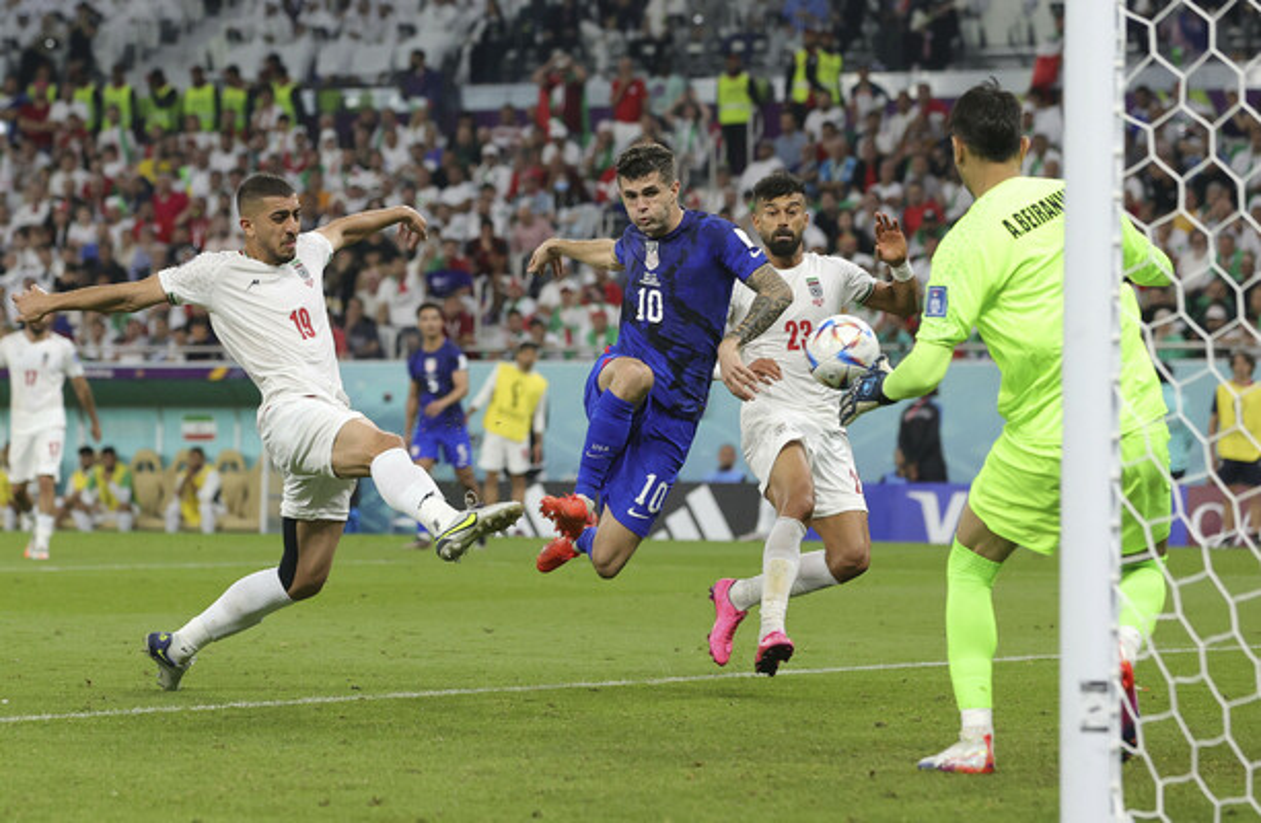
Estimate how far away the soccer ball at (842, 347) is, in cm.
1289.8
